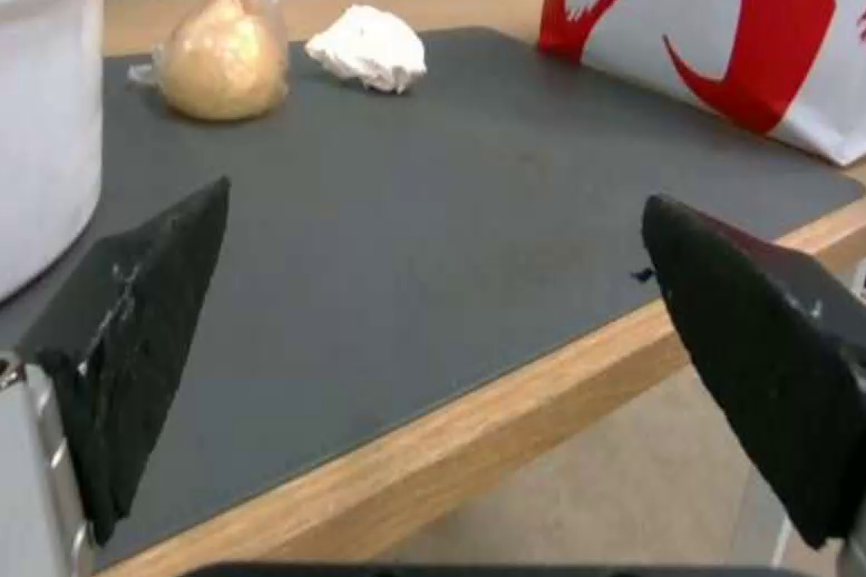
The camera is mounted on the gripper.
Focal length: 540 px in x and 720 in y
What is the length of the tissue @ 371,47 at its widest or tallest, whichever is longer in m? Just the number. 0.086
